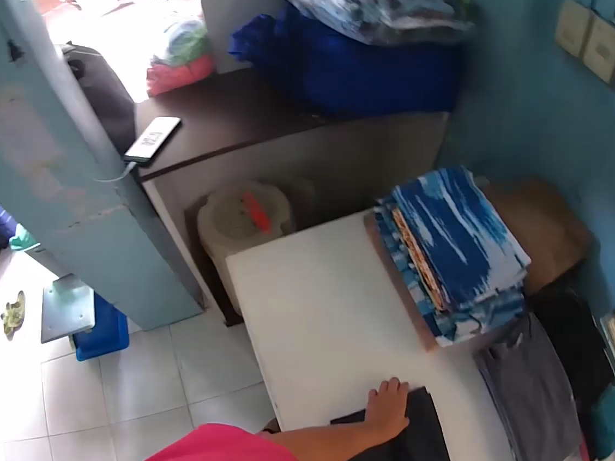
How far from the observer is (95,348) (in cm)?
124.1

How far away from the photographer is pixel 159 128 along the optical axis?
70.5 centimetres

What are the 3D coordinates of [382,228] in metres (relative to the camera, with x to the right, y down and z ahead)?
(0.159, -0.006, 0.703)

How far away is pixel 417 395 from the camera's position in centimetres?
56.1

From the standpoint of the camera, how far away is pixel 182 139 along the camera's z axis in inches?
27.60

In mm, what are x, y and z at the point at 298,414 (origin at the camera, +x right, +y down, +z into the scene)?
(-9, 340, 558)

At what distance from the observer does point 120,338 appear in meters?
1.295

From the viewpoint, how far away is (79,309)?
1.090 m

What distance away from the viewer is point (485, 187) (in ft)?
3.042

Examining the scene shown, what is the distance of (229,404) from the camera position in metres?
1.251

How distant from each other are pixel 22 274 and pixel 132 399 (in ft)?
4.007

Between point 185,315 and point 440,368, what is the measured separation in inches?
44.09

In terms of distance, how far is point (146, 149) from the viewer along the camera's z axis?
0.665m

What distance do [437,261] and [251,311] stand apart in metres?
0.381

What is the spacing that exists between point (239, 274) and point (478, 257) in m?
0.495

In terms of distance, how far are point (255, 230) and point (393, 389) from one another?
0.679 meters

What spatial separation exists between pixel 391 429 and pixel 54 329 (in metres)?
1.296

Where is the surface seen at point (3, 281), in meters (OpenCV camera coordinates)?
(-2.026, 0.269, 1.545)
